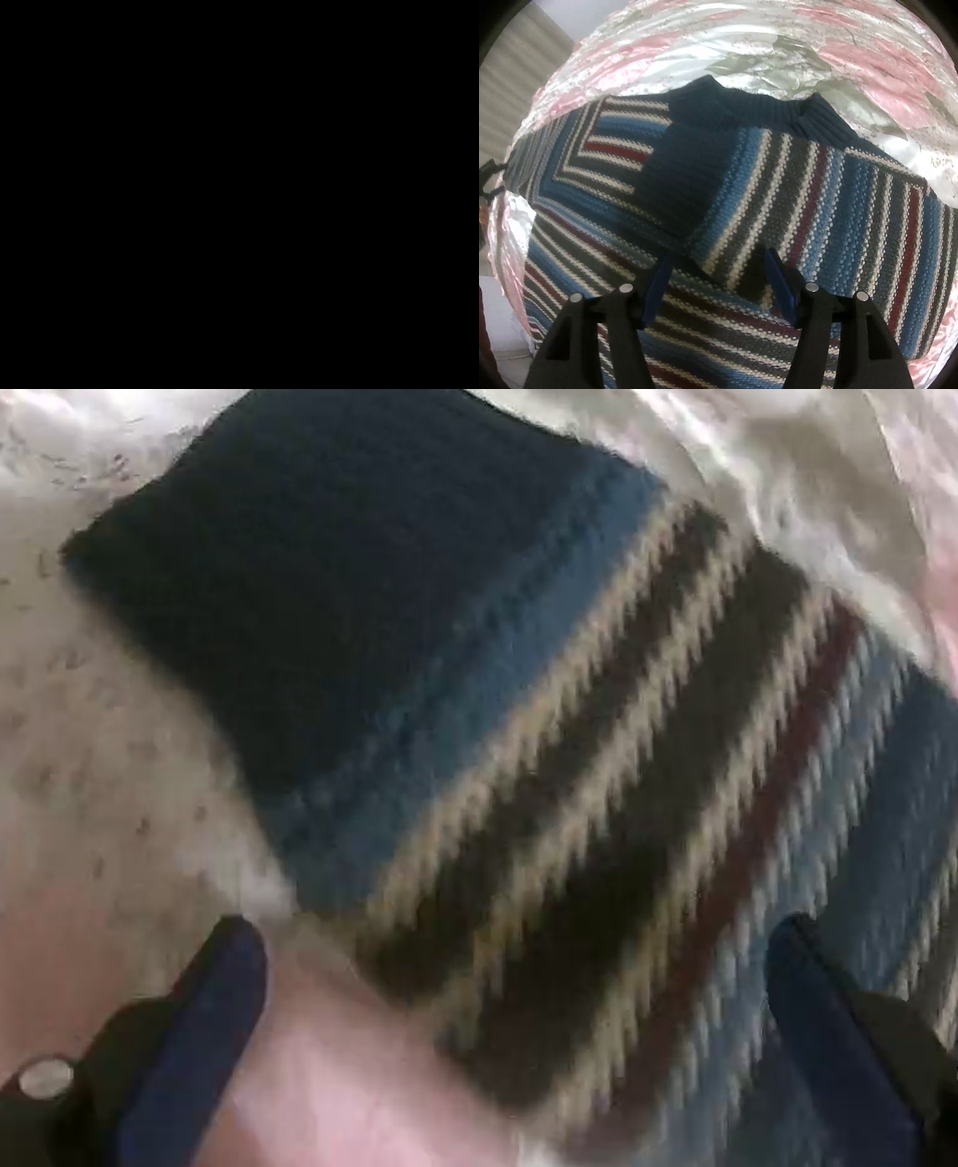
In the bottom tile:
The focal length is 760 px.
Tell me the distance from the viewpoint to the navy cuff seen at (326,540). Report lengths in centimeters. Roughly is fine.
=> Approximately 15 cm.
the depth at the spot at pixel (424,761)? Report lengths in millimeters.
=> Close to 145 mm.
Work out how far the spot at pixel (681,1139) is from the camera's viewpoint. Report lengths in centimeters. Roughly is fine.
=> Depth: 14 cm.
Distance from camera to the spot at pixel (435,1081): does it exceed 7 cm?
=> yes
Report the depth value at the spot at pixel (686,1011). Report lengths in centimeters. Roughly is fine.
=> Somewhere near 14 cm.
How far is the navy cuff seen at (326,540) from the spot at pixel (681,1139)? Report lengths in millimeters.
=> Straight line: 142 mm.
